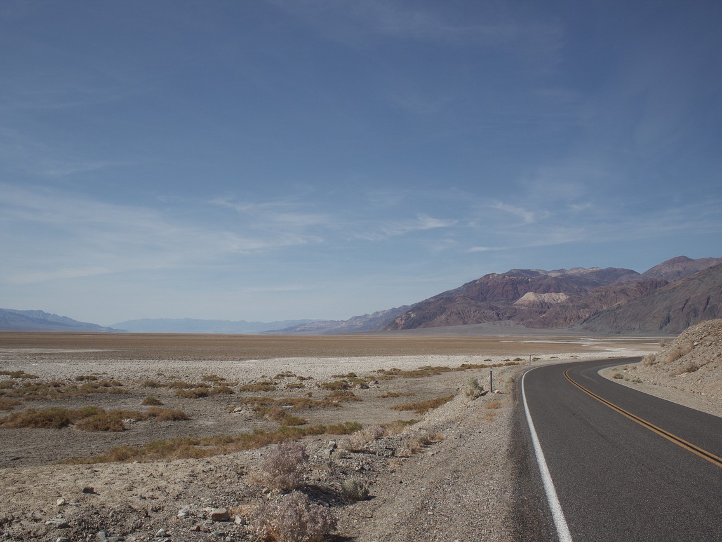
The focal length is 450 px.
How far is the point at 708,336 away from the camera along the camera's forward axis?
30290 mm

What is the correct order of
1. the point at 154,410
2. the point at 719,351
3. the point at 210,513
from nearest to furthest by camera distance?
the point at 210,513 < the point at 154,410 < the point at 719,351

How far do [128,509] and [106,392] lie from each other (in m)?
22.4

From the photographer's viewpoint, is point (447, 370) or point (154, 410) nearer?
point (154, 410)

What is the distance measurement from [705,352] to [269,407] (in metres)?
26.3

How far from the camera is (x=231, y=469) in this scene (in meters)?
9.31

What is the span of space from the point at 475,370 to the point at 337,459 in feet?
115

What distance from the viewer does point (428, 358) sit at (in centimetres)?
6237

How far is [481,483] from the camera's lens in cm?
752

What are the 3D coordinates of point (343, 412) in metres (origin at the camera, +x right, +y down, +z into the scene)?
(-0.87, 6.80, 21.76)

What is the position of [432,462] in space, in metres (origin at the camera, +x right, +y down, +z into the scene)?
(1.54, 4.18, 9.91)

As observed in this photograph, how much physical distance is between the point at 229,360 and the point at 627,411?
1786 inches

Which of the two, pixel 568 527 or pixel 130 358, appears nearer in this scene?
pixel 568 527

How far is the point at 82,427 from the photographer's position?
53.4 feet

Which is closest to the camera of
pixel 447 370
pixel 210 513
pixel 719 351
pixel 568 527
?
pixel 568 527

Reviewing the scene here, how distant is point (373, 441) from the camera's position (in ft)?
39.8

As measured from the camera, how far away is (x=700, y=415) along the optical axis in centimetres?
1436

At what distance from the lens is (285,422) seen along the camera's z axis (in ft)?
61.0

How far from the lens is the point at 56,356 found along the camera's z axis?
172ft

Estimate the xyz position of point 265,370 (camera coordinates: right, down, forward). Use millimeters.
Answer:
(-8883, 9198, 41711)

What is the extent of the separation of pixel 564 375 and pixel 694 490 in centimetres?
2664

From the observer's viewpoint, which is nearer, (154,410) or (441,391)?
(154,410)

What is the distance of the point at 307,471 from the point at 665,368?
99.3 feet
